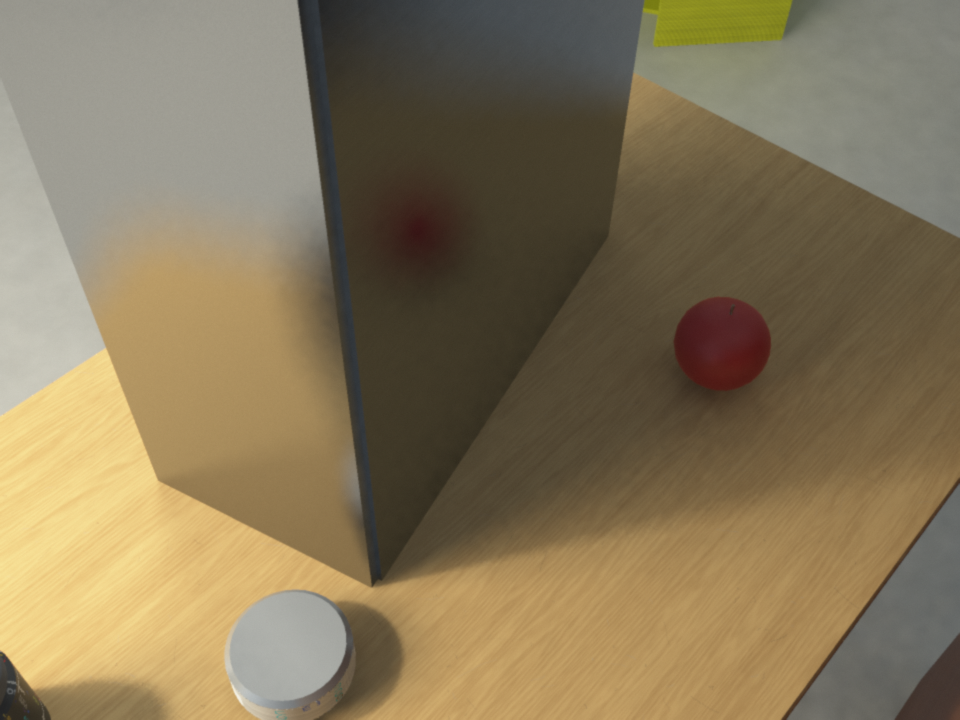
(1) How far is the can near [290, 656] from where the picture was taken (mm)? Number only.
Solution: 688
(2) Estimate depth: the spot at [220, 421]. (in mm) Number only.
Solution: 689
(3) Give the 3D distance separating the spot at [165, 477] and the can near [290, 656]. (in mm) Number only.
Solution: 196
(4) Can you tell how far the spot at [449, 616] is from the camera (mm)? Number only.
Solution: 747
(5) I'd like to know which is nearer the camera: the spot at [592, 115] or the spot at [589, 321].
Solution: spot at [592, 115]
